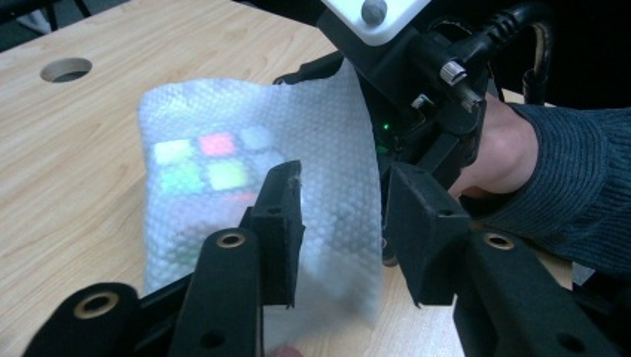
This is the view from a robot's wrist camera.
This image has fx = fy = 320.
depth from camera for the surface at (311,229)
Give it in inches. Answer: 5
Which of these two is further from the camera: the surface at (354,280), the surface at (284,85)? Answer: surface at (284,85)
Between the surface at (503,136) and the surface at (85,262), which is at greater depth? Answer: surface at (85,262)
From the camera, how far is the surface at (482,171) in inches? Answer: 6
